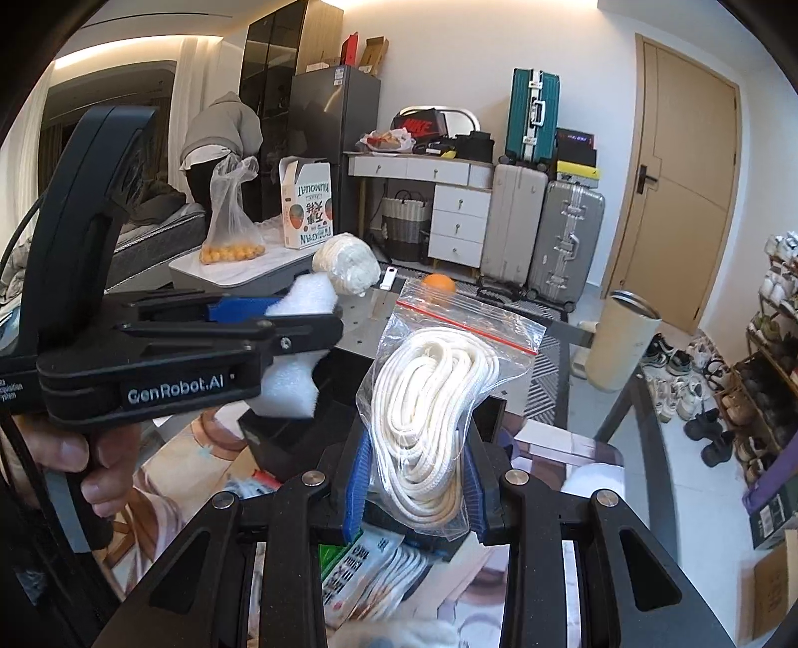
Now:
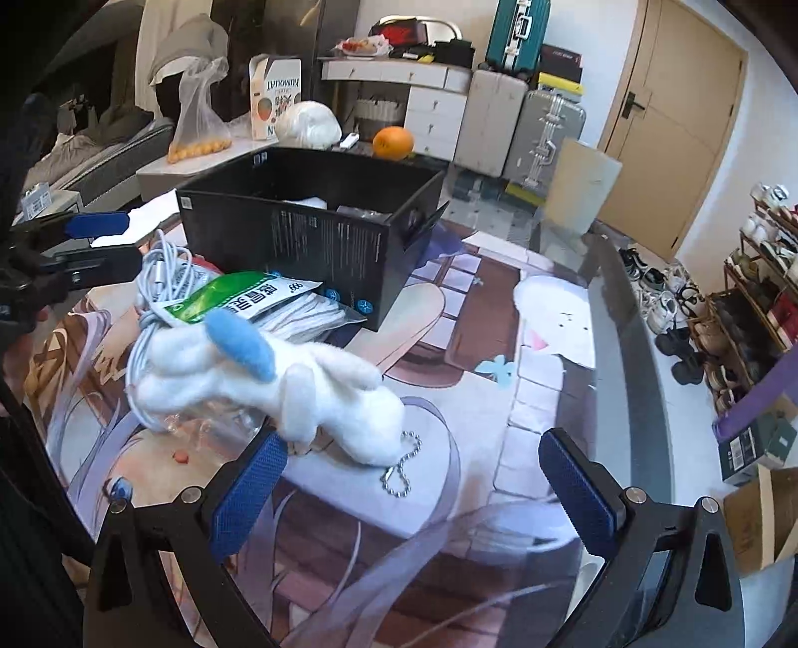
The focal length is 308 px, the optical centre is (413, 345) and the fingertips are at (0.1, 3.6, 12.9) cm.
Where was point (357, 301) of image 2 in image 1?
[436, 550]
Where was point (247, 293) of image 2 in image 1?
[343, 561]
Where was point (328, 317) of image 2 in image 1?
[414, 572]
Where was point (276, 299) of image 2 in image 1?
[369, 567]
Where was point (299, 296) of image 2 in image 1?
[389, 558]
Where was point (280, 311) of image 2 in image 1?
[375, 582]
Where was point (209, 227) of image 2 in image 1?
[277, 456]
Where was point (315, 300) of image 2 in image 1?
[403, 556]
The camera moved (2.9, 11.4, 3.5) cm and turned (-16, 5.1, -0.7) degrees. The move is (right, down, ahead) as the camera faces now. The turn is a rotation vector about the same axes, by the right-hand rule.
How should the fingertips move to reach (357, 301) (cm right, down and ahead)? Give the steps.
In image 1: (436, 550)
Lens distortion: too large to triangulate
Depth ≈ 17.8 cm
Right of the camera = (x - centre x) * depth / focal length = (357 - 413) * 17.8 / 308 = -3.2 cm
Down from the camera = (y - centre y) * depth / focal length = (301 - 345) * 17.8 / 308 = -2.5 cm
From the fingertips = (right, down, depth) - fingertips = (-3.2, -2.5, 17.8) - (0.1, 3.6, 12.9) = (-3.3, -6.1, 4.9) cm
Between the fingers? no
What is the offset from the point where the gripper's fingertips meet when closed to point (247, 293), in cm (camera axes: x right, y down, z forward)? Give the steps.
In image 1: (343, 561)
Lens distortion: too large to triangulate
Depth ≈ 14.4 cm
Right of the camera ≈ -8.9 cm
Down from the camera ≈ -2.7 cm
From the fingertips = (right, down, depth) - fingertips = (-8.9, -2.7, 14.4) - (0.1, 3.6, 12.9) = (-9.0, -6.3, 1.5) cm
Between the fingers? no
